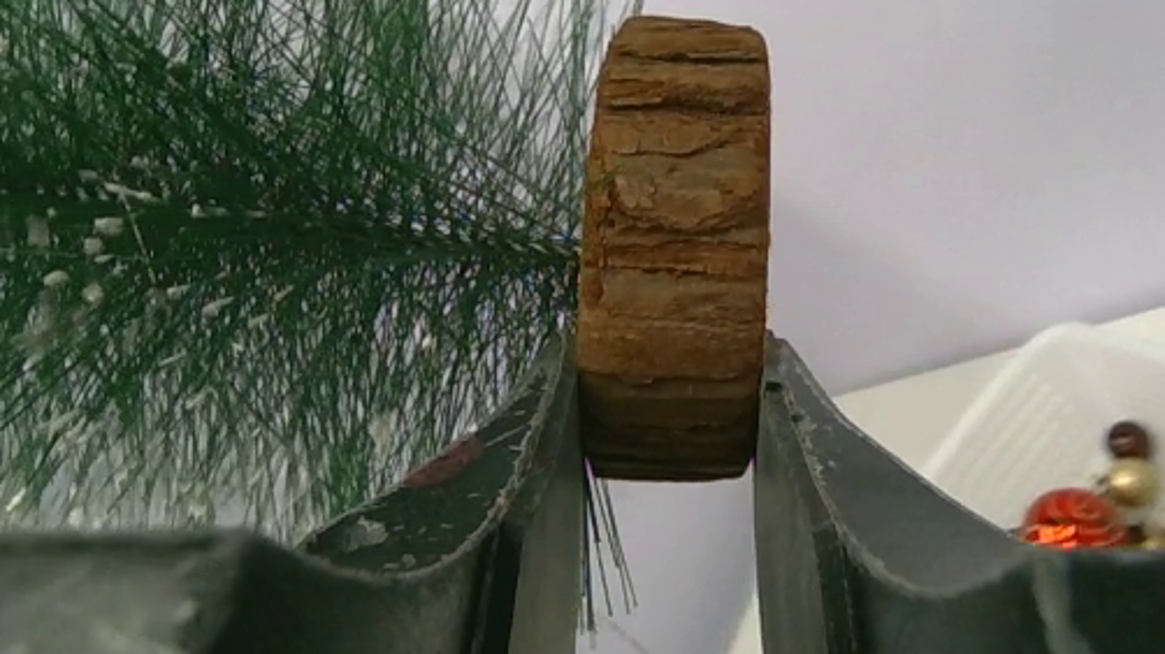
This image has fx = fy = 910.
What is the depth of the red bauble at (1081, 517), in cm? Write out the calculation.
Physical size ≈ 6.4 cm
Edges: (1026, 517), (1119, 517)
Size in pixels = 1119 − 1026 = 93 px
Depth = focal length × physical size / size in pixels = 910 × 6.4 / 93 = 62.6 cm
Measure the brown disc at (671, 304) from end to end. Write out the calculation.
Physical size ≈ 6.9 cm
Edges: (663, 478), (686, 19)
Size in pixels = √((686 − 663)² + (478 − 19)²) = 460 px
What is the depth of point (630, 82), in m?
0.132
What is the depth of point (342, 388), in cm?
15.8
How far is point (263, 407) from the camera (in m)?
0.156
